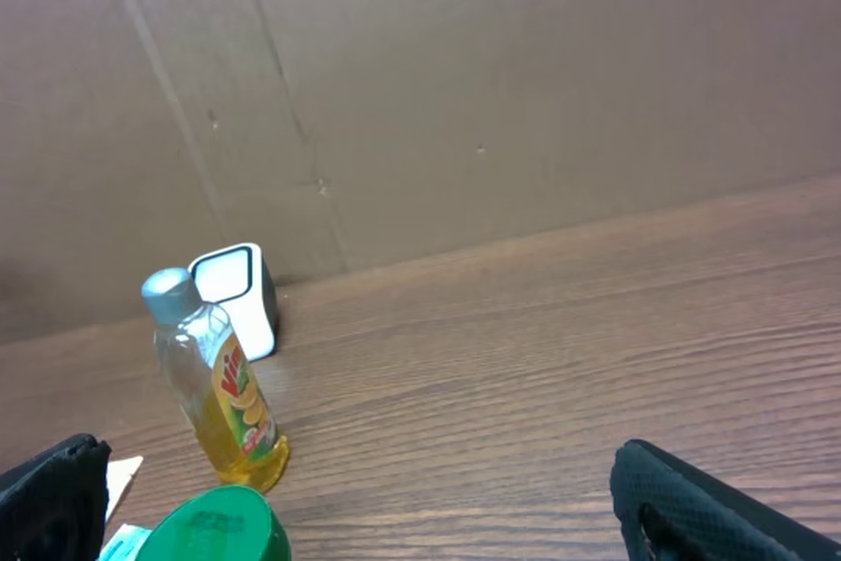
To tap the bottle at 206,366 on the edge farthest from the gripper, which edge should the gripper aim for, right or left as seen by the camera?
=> left
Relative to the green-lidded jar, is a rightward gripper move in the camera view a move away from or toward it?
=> away from
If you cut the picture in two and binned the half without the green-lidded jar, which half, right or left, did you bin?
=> right
